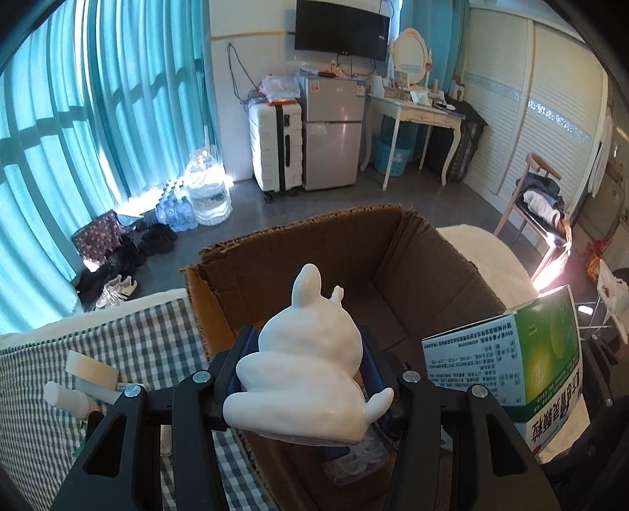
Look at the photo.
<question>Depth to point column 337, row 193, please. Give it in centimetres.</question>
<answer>163.8 centimetres</answer>
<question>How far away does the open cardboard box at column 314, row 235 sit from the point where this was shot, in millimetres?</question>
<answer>216 millimetres</answer>
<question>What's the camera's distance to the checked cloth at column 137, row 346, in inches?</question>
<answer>10.5 inches</answer>
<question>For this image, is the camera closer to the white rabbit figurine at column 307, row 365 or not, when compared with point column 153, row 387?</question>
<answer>yes</answer>
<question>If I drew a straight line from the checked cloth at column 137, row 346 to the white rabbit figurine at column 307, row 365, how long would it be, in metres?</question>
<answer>0.317 metres</answer>
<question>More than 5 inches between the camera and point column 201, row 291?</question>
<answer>yes</answer>
